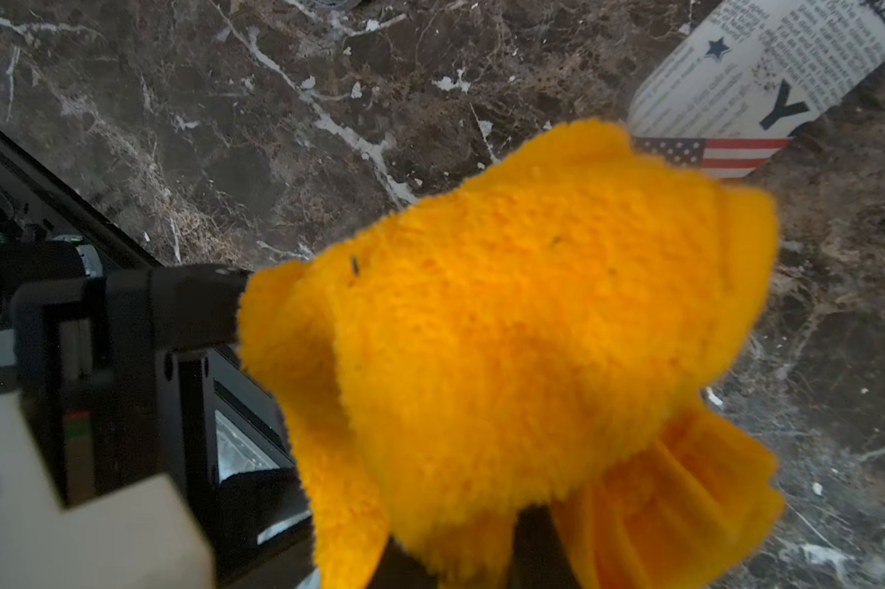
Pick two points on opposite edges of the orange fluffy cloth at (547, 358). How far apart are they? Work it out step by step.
Actual size ≈ 9.8 cm
Edges: (244, 365), (735, 355)
Apparent size = √((735 − 244)² + (365 − 355)²) = 491 px
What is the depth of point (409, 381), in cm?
6.4
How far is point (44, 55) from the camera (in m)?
0.36
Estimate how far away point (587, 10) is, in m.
0.21
